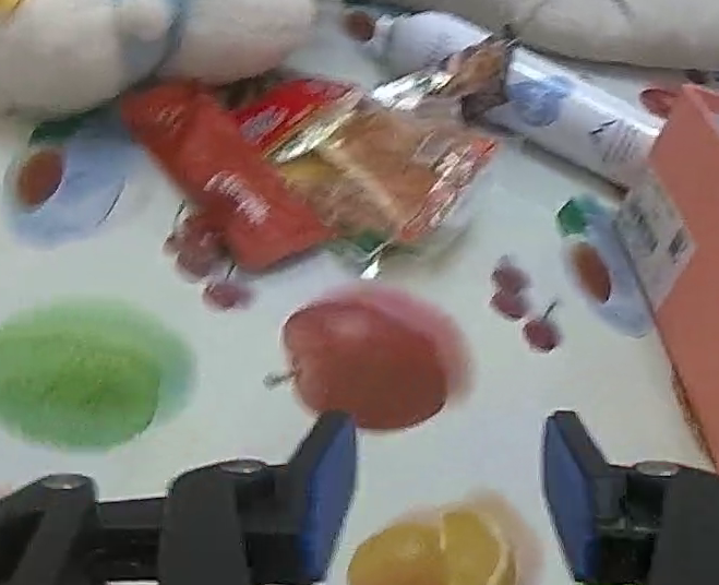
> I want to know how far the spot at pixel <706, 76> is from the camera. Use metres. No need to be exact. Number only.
0.75
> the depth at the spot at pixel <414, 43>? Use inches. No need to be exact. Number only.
23
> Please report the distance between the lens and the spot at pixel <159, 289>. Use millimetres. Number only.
401
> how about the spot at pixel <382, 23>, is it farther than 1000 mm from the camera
No.
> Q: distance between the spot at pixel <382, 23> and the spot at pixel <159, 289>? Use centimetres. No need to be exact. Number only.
30
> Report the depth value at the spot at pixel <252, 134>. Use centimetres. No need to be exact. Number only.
50
